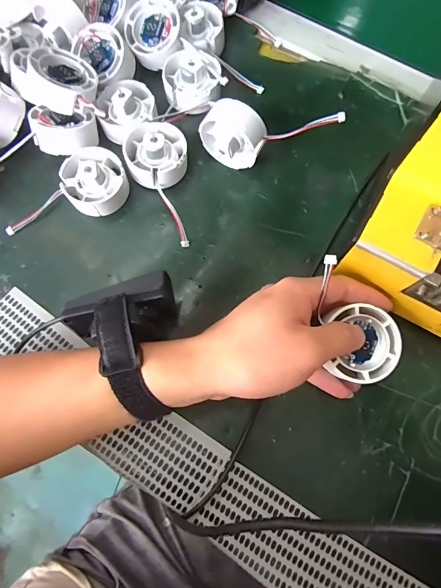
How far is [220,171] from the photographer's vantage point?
32.9cm

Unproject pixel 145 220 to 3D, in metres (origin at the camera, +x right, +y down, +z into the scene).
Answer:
(-0.067, -0.066, 0.320)

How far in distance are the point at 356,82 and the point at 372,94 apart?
19mm

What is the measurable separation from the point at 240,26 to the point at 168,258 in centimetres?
26.1

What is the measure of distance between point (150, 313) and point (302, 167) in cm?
19.6

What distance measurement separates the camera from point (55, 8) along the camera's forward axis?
0.33 meters

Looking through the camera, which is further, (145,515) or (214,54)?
(145,515)

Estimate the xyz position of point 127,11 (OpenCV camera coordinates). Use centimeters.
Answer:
(-8.8, -26.7, 33.9)

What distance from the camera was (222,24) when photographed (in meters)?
0.35

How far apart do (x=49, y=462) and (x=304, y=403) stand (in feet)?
3.20

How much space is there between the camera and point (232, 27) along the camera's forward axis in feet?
1.20

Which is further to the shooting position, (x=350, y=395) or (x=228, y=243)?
(x=228, y=243)

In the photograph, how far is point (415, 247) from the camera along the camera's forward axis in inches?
8.74

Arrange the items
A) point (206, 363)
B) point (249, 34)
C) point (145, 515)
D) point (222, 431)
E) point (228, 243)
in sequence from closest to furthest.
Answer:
point (206, 363)
point (222, 431)
point (228, 243)
point (249, 34)
point (145, 515)

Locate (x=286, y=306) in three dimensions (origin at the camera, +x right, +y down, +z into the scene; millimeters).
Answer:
(39, 7, 212)

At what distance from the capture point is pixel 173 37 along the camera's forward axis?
0.33 metres

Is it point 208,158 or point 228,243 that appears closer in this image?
point 228,243

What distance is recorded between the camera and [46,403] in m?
0.21

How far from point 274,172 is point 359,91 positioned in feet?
0.40

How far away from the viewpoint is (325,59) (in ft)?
1.18

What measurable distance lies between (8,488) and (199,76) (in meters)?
1.09

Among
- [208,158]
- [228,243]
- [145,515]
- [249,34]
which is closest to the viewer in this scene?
[228,243]

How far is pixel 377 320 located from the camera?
0.25 metres
